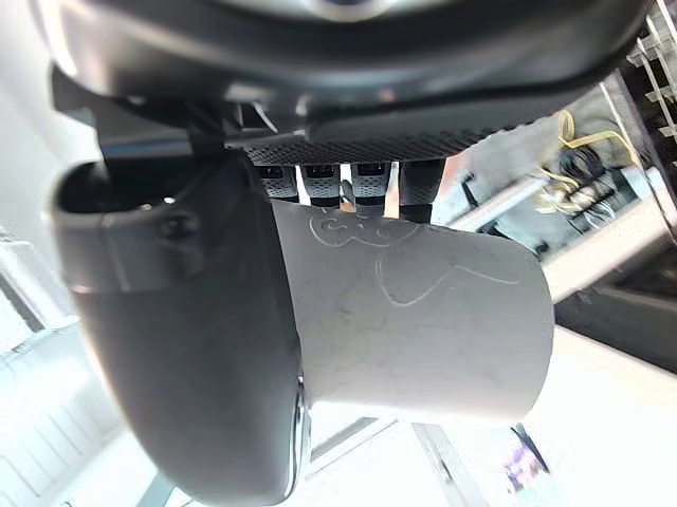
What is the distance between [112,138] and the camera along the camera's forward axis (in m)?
0.045

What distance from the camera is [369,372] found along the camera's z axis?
0.080 metres

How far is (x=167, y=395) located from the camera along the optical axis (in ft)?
0.174

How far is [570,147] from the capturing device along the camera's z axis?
3.706ft

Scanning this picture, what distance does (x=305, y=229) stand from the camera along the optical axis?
9.0 centimetres

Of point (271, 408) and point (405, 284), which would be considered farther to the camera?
point (405, 284)

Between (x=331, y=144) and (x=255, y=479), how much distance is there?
75 millimetres

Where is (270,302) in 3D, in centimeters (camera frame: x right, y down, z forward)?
(-1.4, 0.8, 5.9)

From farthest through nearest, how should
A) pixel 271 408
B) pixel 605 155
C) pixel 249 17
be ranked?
pixel 605 155 → pixel 271 408 → pixel 249 17

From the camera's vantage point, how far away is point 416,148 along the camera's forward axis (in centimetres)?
7.8

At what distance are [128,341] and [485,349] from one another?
7.8 cm

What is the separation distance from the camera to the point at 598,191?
1.088m

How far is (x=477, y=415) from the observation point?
87mm

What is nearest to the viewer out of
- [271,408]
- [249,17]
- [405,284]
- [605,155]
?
[249,17]

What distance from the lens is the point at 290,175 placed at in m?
0.122

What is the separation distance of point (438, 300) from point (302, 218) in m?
0.044

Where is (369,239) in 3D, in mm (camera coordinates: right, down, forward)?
(7, -5, 91)

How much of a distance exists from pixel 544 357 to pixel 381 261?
49 mm

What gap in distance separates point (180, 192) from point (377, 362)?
0.058 m

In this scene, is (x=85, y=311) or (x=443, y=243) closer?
(x=85, y=311)

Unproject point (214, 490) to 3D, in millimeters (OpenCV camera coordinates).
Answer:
(-26, 47, 64)

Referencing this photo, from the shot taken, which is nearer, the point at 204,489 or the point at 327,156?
the point at 204,489
